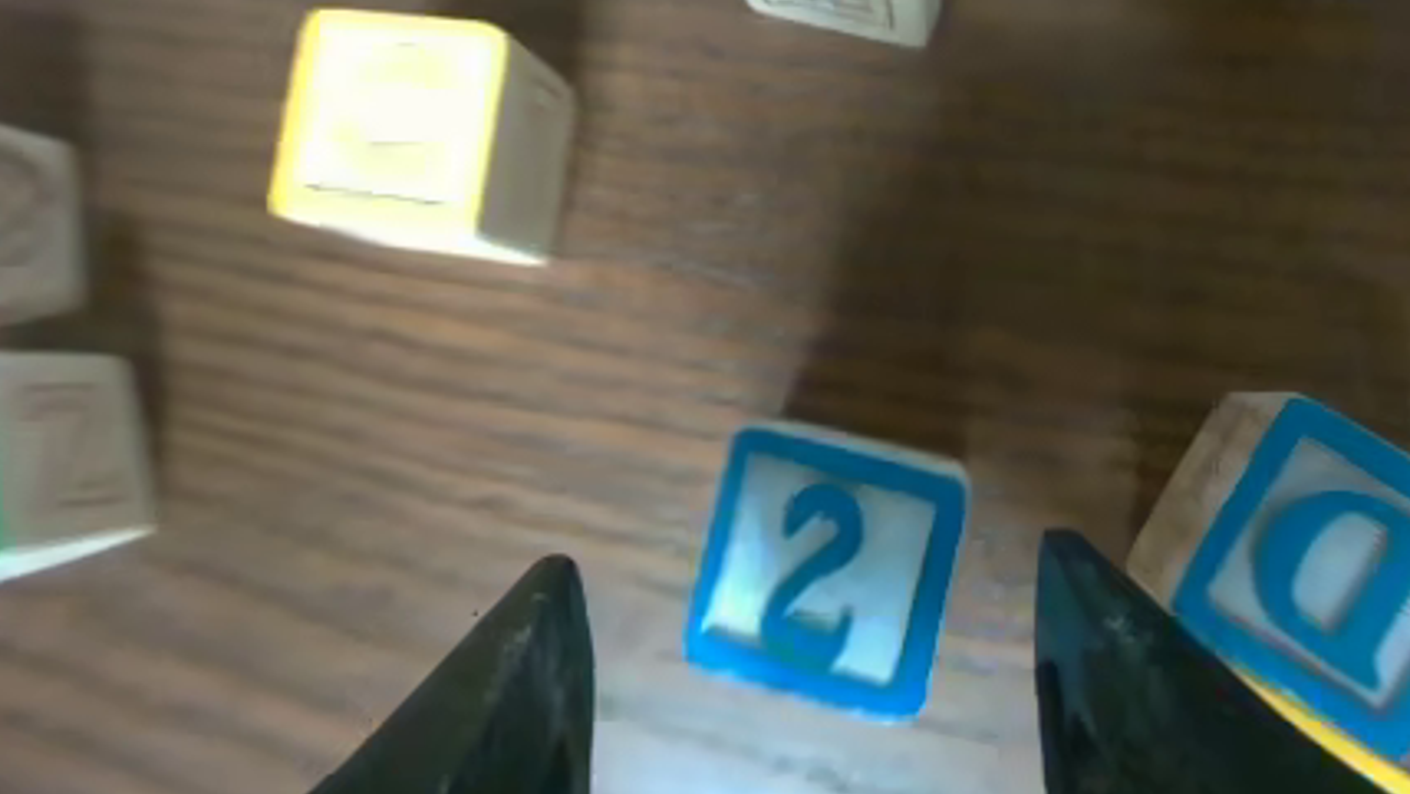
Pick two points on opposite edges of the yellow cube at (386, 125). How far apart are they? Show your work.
Actual size ≈ 4.1 cm
Edge pixels: (285, 109), (571, 156)
Size in the image = √((571 - 285)² + (156 - 109)²) = 290 px
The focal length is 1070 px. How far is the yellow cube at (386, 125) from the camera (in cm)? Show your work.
Depth = focal length · actual size / size in the image = 1070 · 4.1 / 290 = 15.1 cm
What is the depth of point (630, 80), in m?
0.172
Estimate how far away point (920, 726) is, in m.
0.152
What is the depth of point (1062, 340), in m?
0.156
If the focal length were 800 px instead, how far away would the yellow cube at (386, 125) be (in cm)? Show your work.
Depth = focal length · actual size / size in the image = 800 · 4.1 / 290 = 11.3 cm
